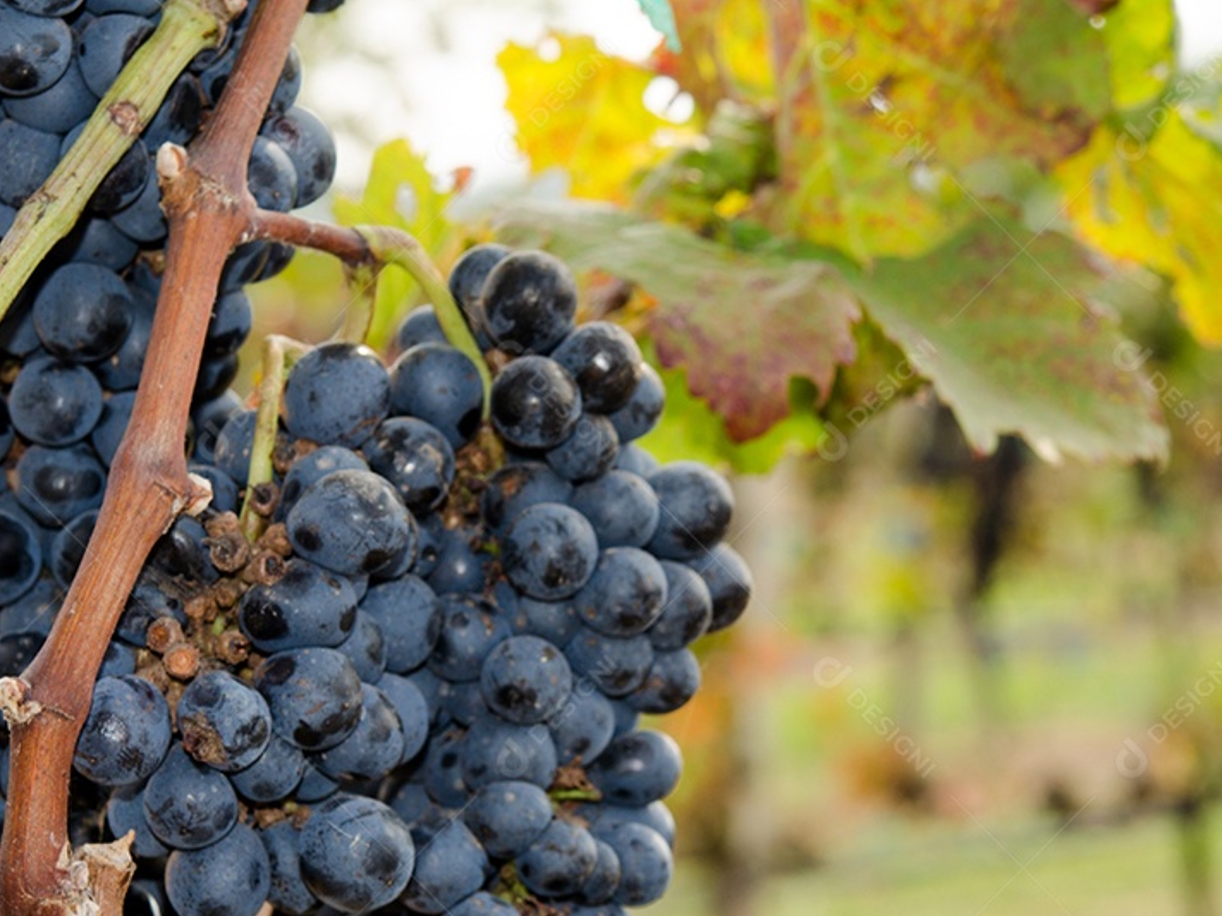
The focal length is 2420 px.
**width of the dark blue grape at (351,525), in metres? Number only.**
0.014

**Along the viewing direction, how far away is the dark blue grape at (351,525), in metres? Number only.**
0.265

